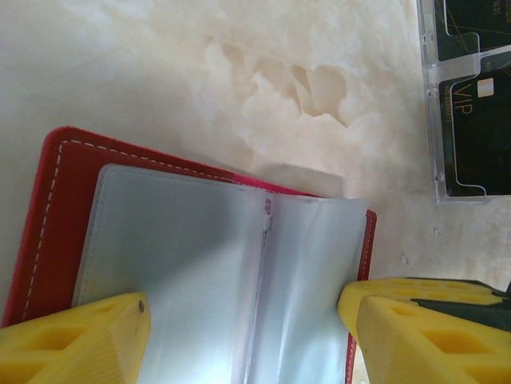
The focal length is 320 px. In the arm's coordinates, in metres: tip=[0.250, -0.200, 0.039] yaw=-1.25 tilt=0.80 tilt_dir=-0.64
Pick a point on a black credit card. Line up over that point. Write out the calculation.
Black credit card: pixel (476, 103)
Spot straight below the gripper: (211, 289)
Error right in the picture ≈ 0.193 m
Error up in the picture ≈ 0.094 m
Picture right, in the arm's axes = (cos(yaw), sin(yaw)) = (cos(-1.25), sin(-1.25)) = (0.315, -0.949)
Picture up, in the arm's axes = (-sin(yaw), cos(yaw)) = (0.949, 0.315)
Move = error right · picture right + error up · picture up = 0.193 · (0.315, -0.949) + 0.094 · (0.949, 0.315) = (0.150, -0.154) m
New position = tip + move = (0.250, -0.200) + (0.150, -0.154) = (0.400, -0.354) m
Distance to move = √(0.150² + (-0.154)²) = 0.215 m
Lined up to begin with (within 0.02 m)? 0.215 ≥ 0.02, so no
